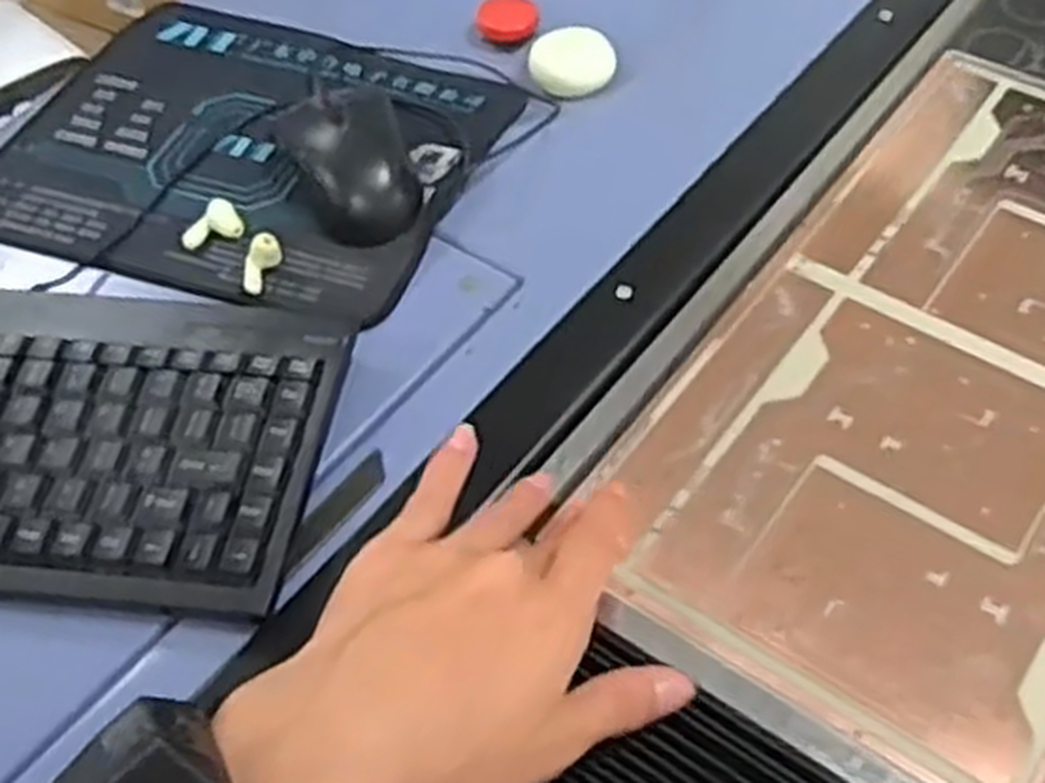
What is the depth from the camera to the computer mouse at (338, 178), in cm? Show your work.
Edges: (317, 94), (391, 241)
Actual span parallel to the image plane: about 8.5 cm
Span in pixels = sqrt((391 - 317)^2 + (241 - 94)^2) = 165 px
Focal length: about 1160 px
Distance = focal length * actual span / span in pixels = 1160 * 8.5 / 165 = 59.8 cm
